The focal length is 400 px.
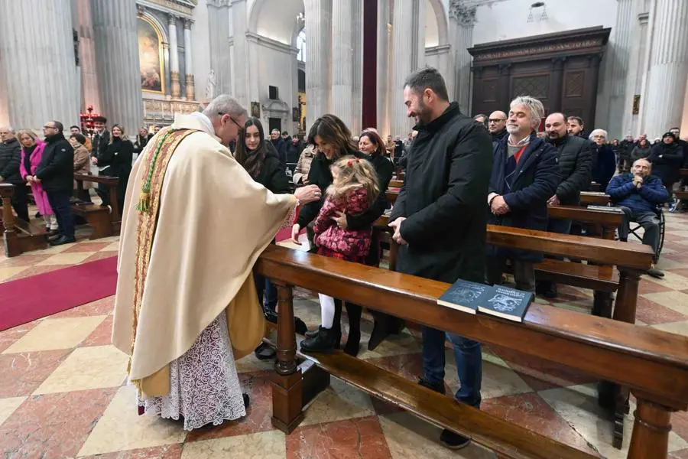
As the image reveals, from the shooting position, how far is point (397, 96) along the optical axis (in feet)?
43.2

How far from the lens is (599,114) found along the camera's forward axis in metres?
15.1

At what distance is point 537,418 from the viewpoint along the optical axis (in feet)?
6.97

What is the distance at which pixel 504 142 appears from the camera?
9.81ft

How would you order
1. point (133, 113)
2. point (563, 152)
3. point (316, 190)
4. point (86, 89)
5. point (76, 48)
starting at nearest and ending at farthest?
point (316, 190) → point (563, 152) → point (133, 113) → point (76, 48) → point (86, 89)

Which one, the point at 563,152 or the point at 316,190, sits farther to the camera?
the point at 563,152

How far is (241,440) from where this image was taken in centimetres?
196

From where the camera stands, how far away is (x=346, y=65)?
11.1 metres

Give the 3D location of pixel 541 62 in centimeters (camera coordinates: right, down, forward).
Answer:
(778, -658, 1567)

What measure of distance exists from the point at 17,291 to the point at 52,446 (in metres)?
2.67

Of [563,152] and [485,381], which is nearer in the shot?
[485,381]

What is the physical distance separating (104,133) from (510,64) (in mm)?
14958

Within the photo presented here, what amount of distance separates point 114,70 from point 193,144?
9544mm

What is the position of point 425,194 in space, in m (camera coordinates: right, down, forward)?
(0.38, -0.16, 1.88)

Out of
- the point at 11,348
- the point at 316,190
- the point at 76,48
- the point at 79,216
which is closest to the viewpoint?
the point at 316,190

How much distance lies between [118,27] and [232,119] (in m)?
9.39

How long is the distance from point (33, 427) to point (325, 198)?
1.97 metres

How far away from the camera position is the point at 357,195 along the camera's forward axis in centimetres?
230

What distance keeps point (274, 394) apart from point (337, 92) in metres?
10.3

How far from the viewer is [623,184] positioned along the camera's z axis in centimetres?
501

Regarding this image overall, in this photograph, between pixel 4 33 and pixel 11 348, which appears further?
pixel 4 33

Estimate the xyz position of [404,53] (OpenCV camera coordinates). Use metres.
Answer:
(1.93, -5.67, 12.80)

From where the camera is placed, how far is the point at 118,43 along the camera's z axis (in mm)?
9195
